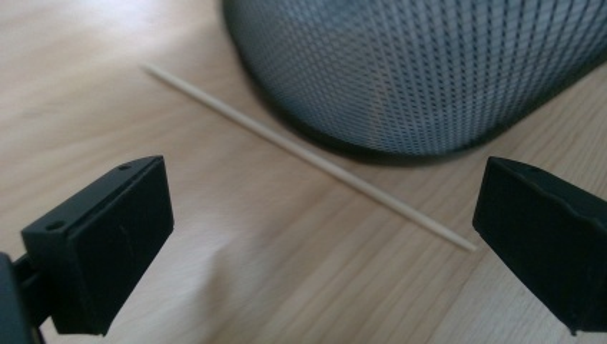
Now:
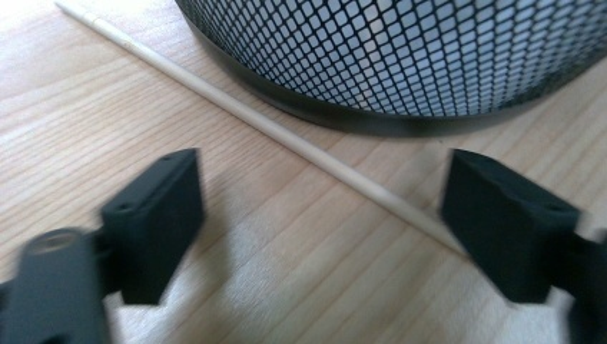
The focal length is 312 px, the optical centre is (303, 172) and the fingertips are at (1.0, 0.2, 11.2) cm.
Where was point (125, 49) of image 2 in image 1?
[194, 98]
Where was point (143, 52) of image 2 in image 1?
[210, 101]
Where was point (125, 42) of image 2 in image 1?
[195, 93]
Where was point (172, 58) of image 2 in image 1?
[233, 104]
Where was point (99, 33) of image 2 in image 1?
[174, 86]
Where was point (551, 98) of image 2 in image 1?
[492, 143]
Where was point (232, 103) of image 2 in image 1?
[280, 140]
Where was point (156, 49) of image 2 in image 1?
[221, 97]
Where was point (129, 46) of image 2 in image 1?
[198, 96]
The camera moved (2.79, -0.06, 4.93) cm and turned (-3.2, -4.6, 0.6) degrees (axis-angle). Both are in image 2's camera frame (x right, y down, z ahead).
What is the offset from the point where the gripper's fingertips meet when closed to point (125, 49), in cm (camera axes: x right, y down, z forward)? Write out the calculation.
Same point in image 1: (194, 98)
Lens distortion: small
Without the rotation = (194, 98) rotated by (3.2, 4.6, -0.6) degrees = (219, 82)
Disparity in x = 219 − 125 = 94 px
Pixels from centre = 219 − 303 = -84 px
Depth = (focal length × move right − pixels from centre × move ahead) / disparity = (312 × 2.79 − (-84) × 4.93) / 94 = (870.48 − (-414.12)) / 94 = 1284.6 / 94 = 13.7 cm
Right of the camera = (x − centre x) × depth / focal length = (125 − 303) × 13.7 / 312 = -7.8 cm
Down from the camera = (y − centre y) × depth / focal length = (49 − 172) × 13.7 / 312 = -5.4 cm
From the fingertips = (right, down, depth) − fingertips = (-7.8, -5.4, 13.7) − (1.0, 0.2, 11.2) = (-8.8, -5.6, 2.5) cm
Would the fingertips close on that exact spot? no
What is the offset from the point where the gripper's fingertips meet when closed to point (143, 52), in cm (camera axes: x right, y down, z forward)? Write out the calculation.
Same point in image 1: (210, 101)
Lens distortion: small
Without the rotation = (210, 101) rotated by (3.2, 4.6, -0.6) degrees = (235, 85)
Disparity in x = 235 − 143 = 92 px
Pixels from centre = 235 − 303 = -68 px
Depth = (focal length × move right − pixels from centre × move ahead) / disparity = (312 × 2.79 − (-68) × 4.93) / 92 = (870.48 − (-335.24)) / 92 = 1205.72 / 92 = 13.1 cm
Right of the camera = (x − centre x) × depth / focal length = (143 − 303) × 13.1 / 312 = -6.7 cm
Down from the camera = (y − centre y) × depth / focal length = (52 − 172) × 13.1 / 312 = -5.0 cm
From the fingertips = (right, down, depth) − fingertips = (-6.7, -5.0, 13.1) − (1.0, 0.2, 11.2) = (-7.7, -5.2, 1.9) cm
Would the fingertips close on that exact spot? no
